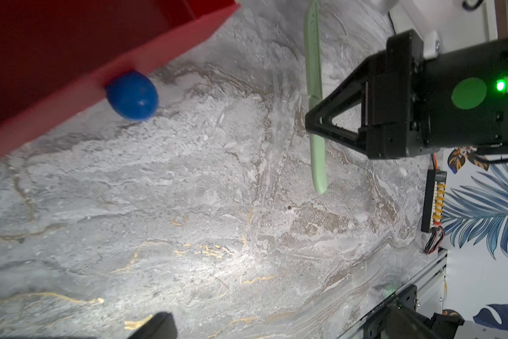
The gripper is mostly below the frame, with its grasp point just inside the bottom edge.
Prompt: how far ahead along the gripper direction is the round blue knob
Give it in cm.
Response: About 9.6 centimetres.

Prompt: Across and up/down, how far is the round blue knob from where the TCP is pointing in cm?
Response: 9.7 centimetres left, then 7.6 centimetres up.

